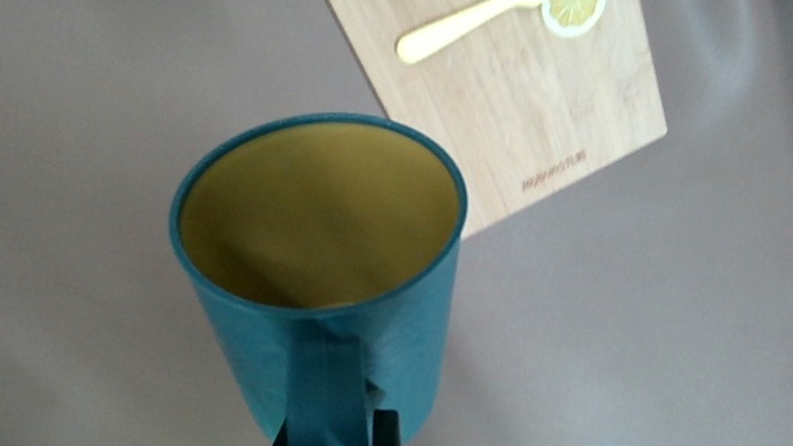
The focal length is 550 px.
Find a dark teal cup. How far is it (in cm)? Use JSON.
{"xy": [317, 225], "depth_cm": 18.9}
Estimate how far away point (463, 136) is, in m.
0.506
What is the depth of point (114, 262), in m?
0.534
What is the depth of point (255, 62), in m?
0.460
